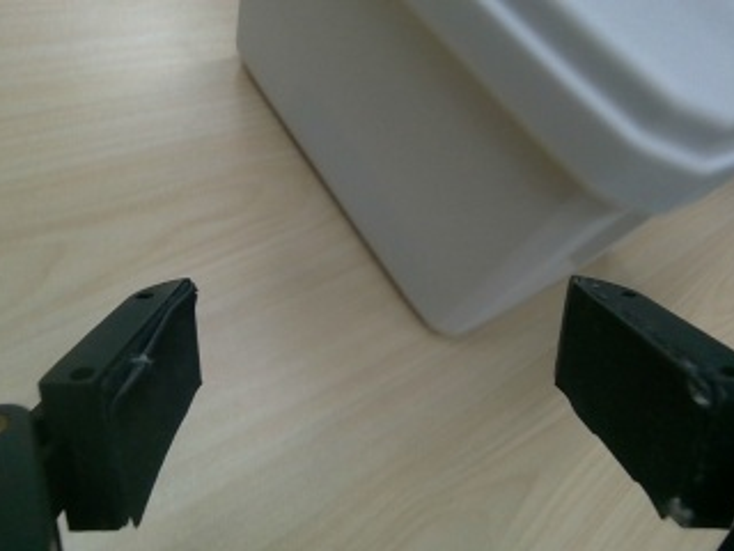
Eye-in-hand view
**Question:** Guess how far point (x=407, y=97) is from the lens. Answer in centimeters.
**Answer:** Its depth is about 18.9 centimeters.

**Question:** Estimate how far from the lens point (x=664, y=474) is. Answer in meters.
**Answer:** Estimated at 0.075 meters.

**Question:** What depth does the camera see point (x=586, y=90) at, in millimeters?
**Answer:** It's about 128 millimeters away.

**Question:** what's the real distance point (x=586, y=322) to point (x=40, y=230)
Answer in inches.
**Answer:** About 8.1 inches apart.

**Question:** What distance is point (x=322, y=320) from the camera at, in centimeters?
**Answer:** It's roughly 22.2 centimeters from the lens.

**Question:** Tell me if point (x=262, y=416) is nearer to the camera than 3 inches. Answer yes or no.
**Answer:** No.

